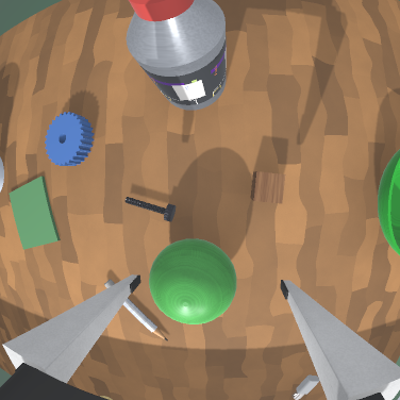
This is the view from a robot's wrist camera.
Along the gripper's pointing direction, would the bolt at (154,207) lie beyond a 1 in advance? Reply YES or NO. YES
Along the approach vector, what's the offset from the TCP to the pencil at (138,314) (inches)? approx. 2.3 in
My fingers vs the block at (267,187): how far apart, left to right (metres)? right 0.041 m
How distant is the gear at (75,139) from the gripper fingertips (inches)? approx. 6.6 in
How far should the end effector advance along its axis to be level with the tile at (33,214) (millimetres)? approx. 62 mm
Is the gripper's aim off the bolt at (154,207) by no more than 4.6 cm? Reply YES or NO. NO
